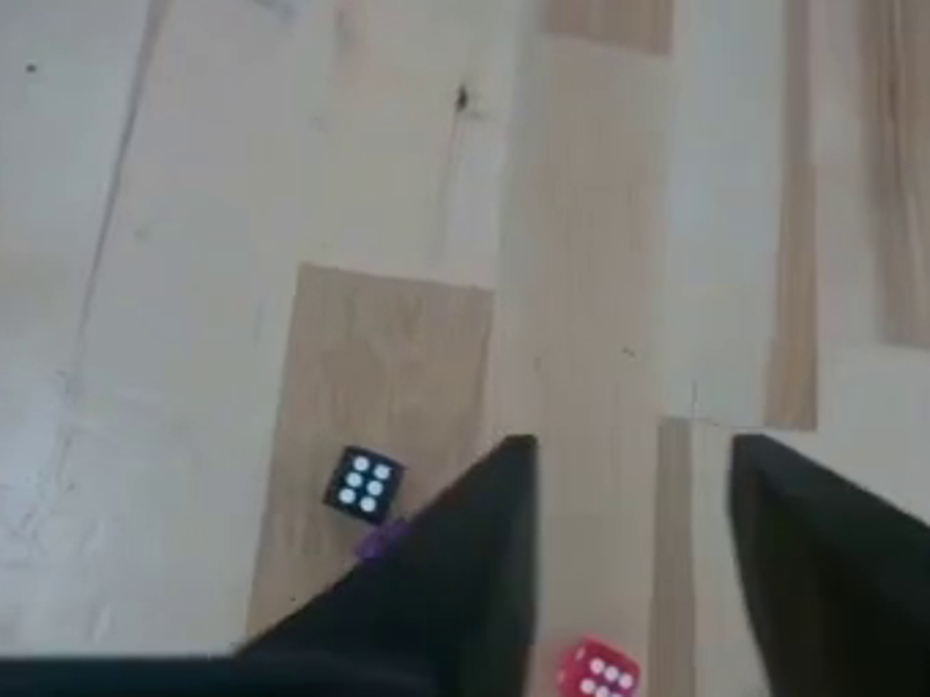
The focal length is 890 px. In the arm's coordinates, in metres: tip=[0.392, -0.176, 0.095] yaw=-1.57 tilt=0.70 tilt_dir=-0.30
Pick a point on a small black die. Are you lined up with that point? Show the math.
Small black die: pixel (367, 474)
Where the gripper would land if it went straight down: (502, 529)
Error right in the image ≈ -0.032 m
Error up in the image ≈ 0.010 m
Image right, in the arm's axes = (cos(yaw), sin(yaw)) = (cos(-1.57), sin(-1.57)) = (0.001, -1.000)
Image up, in the arm's axes = (-sin(yaw), cos(yaw)) = (1.000, 0.001)
Move = error right × image right + error up × image up = -0.032 × (0.001, -1.000) + 0.010 × (1.000, 0.001) = (0.010, 0.032) m
Goal = tip + move = (0.392, -0.176) + (0.010, 0.032) = (0.402, -0.144) m
Length of the move = √(0.010² + 0.032²) = 0.034 m
Lined up (within 0.02 m)? 0.034 ≥ 0.02, so no
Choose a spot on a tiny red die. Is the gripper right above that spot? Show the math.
Tiny red die: pixel (597, 676)
Where the gripper would land if it went straight down: (502, 529)
Error right in the image ≈ 0.021 m
Error up in the image ≈ -0.031 m
Image right, in the arm's axes = (cos(yaw), sin(yaw)) = (cos(-1.57), sin(-1.57)) = (0.001, -1.000)
Image up, in the arm's axes = (-sin(yaw), cos(yaw)) = (1.000, 0.001)
Move = error right × image right + error up × image up = 0.021 × (0.001, -1.000) + (-0.031) × (1.000, 0.001) = (-0.031, -0.021) m
Goal = tip + move = (0.392, -0.176) + (-0.031, -0.021) = (0.361, -0.197) m
Length of the move = √((-0.031)² + (-0.021)²) = 0.037 m
Lined up (within 0.02 m)? 0.037 ≥ 0.02, so no
